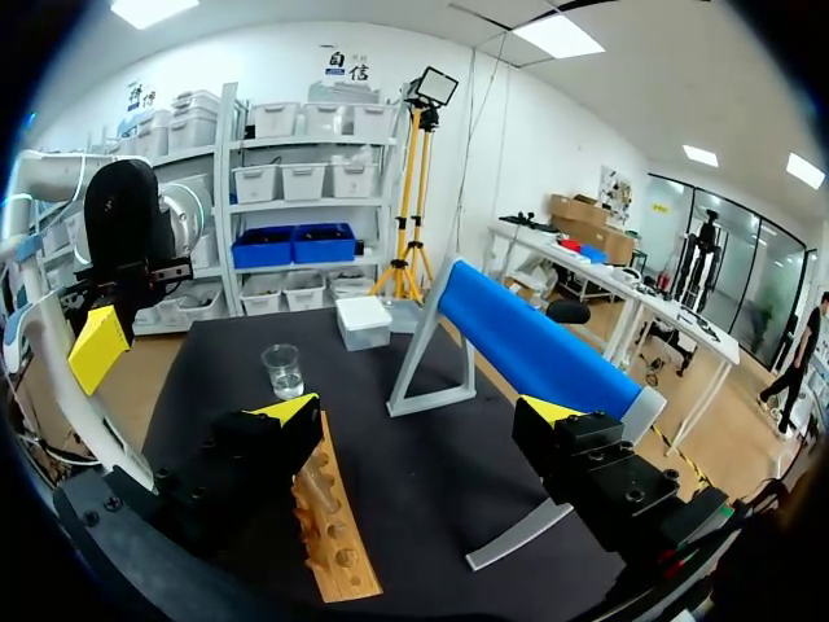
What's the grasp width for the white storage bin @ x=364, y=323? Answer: Approx. 11.6 cm.
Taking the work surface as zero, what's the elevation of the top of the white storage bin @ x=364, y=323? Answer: Approx. 6.5 cm.
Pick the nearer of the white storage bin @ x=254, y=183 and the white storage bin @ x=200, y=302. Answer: The white storage bin @ x=254, y=183.
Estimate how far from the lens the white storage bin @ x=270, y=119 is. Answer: Approx. 120.5 cm.
